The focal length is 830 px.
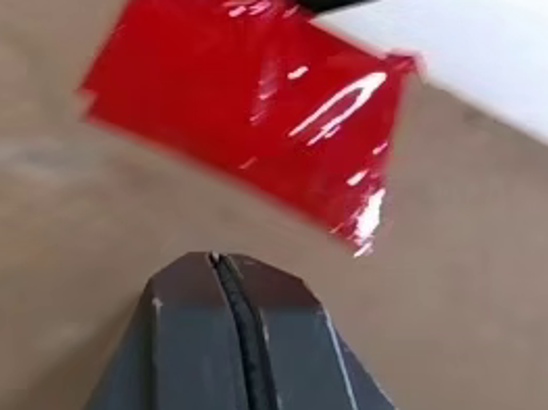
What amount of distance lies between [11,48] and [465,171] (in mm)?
76

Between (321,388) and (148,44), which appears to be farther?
(148,44)

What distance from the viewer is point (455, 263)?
0.13 metres

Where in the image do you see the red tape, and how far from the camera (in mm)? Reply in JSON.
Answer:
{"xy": [251, 105], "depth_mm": 132}

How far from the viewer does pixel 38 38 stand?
122mm

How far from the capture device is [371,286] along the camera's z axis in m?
0.12

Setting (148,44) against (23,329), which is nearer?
(23,329)

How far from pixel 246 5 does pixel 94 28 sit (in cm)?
3.0

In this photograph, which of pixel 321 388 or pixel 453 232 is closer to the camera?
pixel 321 388

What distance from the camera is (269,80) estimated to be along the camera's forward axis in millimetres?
137

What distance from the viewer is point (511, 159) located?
14.9 centimetres

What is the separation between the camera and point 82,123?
116 millimetres

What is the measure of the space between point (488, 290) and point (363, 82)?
4.2 cm

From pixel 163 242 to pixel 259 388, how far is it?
43mm

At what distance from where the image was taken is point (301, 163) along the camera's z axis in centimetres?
12.9

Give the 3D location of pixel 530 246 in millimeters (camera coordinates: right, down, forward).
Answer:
(41, 7, 140)

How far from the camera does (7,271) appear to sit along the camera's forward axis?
97 millimetres

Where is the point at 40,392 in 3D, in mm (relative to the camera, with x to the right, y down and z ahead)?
(-27, 22, 91)
